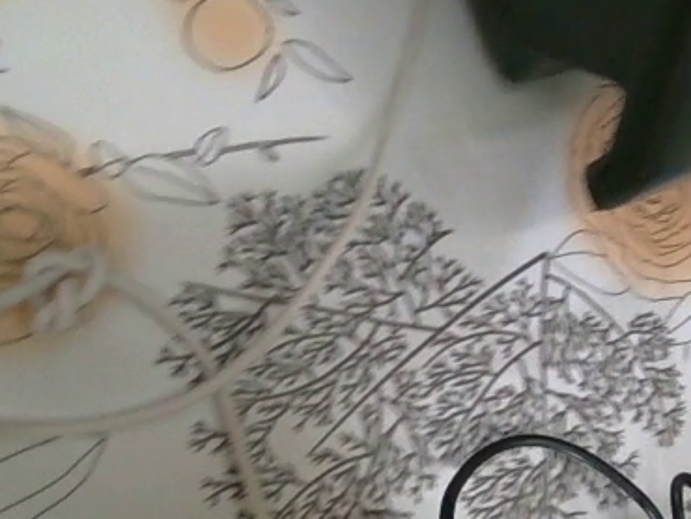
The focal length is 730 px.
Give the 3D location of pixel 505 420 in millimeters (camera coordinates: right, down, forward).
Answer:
(25, 25, 110)

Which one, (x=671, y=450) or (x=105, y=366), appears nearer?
(x=105, y=366)

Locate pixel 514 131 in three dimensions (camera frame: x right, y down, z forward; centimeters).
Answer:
(2.8, -2.1, 12.0)

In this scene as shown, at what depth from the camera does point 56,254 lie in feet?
0.316

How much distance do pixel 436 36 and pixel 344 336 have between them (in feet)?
0.168

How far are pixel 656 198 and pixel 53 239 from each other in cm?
9.8

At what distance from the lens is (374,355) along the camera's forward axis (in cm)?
10.6

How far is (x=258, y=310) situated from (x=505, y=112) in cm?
5.3

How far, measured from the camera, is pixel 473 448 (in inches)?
4.24

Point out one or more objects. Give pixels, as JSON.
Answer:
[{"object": "whitish cable", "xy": [68, 294]}, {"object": "black cable", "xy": [609, 482]}]

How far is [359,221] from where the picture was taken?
0.358 ft

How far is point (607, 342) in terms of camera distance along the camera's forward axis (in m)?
0.118

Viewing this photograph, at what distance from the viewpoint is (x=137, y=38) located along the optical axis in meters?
0.104

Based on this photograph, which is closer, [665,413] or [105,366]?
[105,366]

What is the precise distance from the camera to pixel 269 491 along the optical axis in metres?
0.098

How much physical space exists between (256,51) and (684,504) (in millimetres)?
101

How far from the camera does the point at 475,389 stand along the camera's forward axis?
110mm
